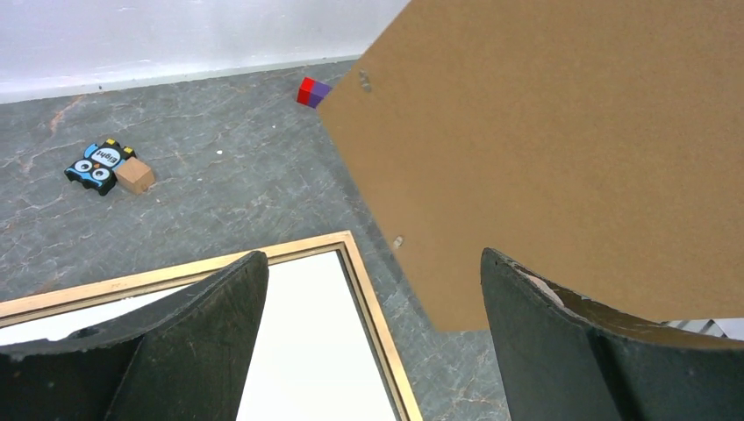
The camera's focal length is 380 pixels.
From the brown backing board near (x=535, y=127), the jaws are off to the left as seen in the photo.
To avoid the small wooden cube near (x=135, y=175), the gripper should sidestep right.
Compared with the small wooden cube near (x=135, y=175), the brown backing board near (x=535, y=127) is, in distance from the camera, closer.
